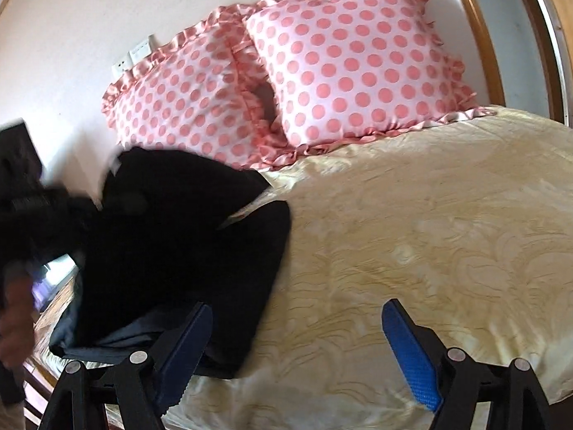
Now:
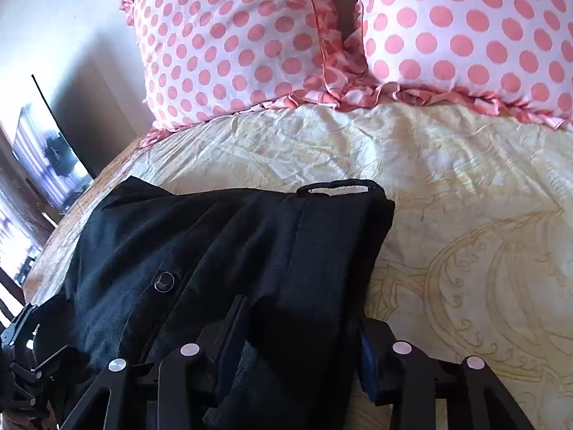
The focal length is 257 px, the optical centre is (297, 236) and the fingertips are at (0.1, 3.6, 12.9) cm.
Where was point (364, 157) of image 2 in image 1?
[288, 186]
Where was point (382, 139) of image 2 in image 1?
[298, 174]
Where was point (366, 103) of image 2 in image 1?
[288, 162]
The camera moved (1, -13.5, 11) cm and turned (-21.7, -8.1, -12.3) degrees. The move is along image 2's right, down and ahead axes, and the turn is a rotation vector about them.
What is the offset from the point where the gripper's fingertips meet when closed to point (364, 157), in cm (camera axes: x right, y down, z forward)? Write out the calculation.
Match in image 1: (288, 186)
Lens distortion: small
With the camera's turn undone = (288, 186) rotated by (21.7, 8.1, 12.3) degrees = (351, 74)
Shift in y = 74 - 157 = -83 px
Pixels from centre = 74 - 236 = -162 px
Depth = (focal length · move down - pixels from centre · move ahead) / shift = (257 · (-13.5) - (-162) · 11) / (-83) = (-3469.5 - (-1782)) / (-83) = -1687.5 / (-83) = 20.3 cm
Right of the camera ≈ 5.6 cm
Down from the camera ≈ -6.7 cm
Offset = (right, down, depth) - fingertips = (5.6, -6.7, 20.3) - (0.1, 3.6, 12.9) = (5.5, -10.3, 7.4) cm
Between the fingers? no
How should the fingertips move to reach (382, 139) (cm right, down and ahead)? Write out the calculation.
Match in image 1: (298, 174)
Lens distortion: too large to triangulate
Estimated depth ≈ 21.8 cm
Right of the camera ≈ 8.0 cm
Down from the camera ≈ -9.1 cm
Offset = (right, down, depth) - fingertips = (8.0, -9.1, 21.8) - (0.1, 3.6, 12.9) = (7.9, -12.7, 8.9) cm
Between the fingers? no
